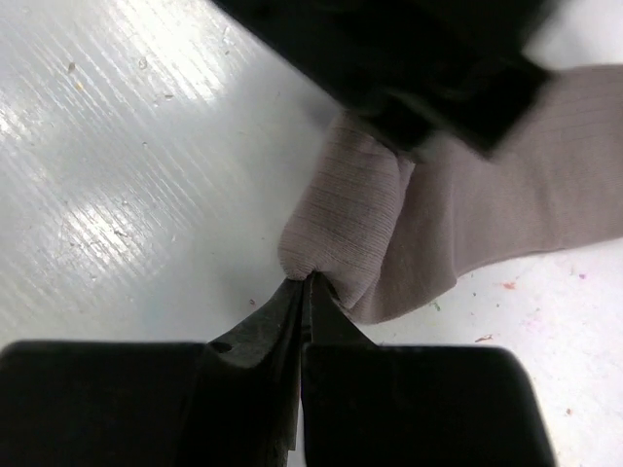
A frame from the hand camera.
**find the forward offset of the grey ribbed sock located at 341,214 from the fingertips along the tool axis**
approximately 1.1 centimeters

